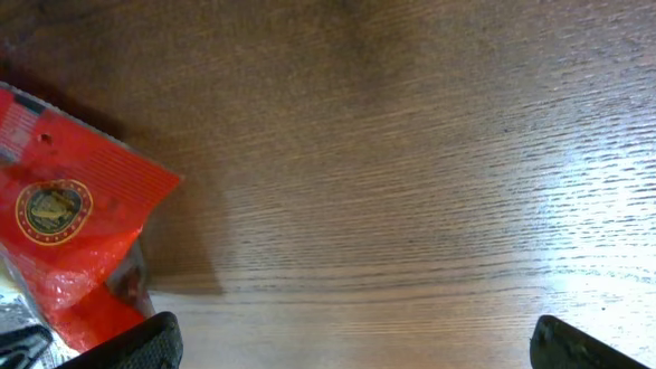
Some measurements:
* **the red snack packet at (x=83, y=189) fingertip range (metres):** 0.130
